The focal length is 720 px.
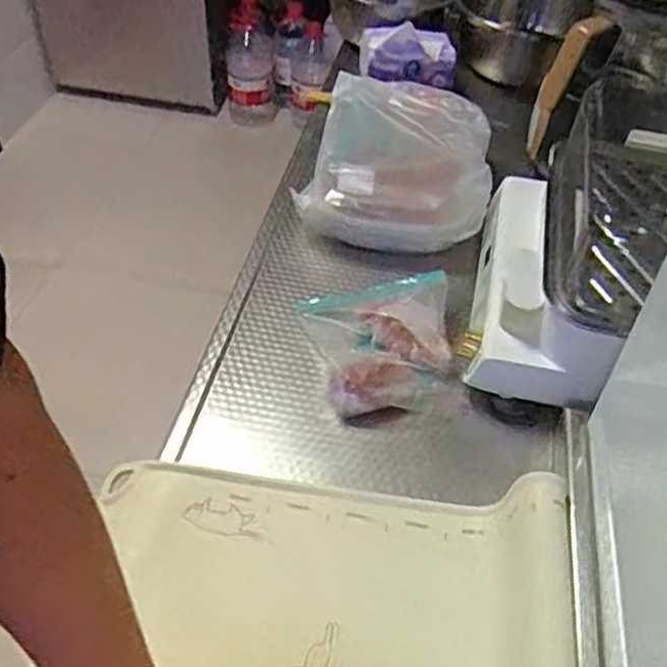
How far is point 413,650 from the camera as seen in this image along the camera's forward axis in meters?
0.53

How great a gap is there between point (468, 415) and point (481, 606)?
0.19m

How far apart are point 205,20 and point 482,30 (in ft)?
5.41

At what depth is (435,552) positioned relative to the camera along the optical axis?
1.914ft

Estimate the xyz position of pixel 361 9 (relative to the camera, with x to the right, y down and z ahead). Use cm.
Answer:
(4.4, -49.8, 112.3)

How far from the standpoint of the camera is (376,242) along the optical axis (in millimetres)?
831

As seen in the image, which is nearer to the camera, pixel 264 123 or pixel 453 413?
pixel 453 413

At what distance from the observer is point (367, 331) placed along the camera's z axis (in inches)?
28.13

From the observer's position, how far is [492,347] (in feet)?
2.23

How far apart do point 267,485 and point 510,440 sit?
8.92 inches

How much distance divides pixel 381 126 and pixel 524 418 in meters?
0.44

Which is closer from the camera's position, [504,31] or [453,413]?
[453,413]

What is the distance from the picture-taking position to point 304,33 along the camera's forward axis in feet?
7.66

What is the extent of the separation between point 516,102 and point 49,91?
209.8 centimetres

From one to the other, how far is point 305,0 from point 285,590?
7.070 ft

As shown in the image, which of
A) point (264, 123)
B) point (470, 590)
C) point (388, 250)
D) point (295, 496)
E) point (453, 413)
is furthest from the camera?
point (264, 123)

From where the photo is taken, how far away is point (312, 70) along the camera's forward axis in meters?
2.37

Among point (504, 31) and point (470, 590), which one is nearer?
point (470, 590)

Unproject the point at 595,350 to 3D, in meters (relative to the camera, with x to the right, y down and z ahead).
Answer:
(0.225, 0.015, 0.610)

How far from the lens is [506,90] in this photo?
1125mm

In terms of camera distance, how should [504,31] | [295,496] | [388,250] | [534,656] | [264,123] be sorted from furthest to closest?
1. [264,123]
2. [504,31]
3. [388,250]
4. [295,496]
5. [534,656]

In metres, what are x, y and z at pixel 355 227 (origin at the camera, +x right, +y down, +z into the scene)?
(0.025, -0.120, 0.821)

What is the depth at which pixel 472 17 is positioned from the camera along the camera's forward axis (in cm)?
108.6
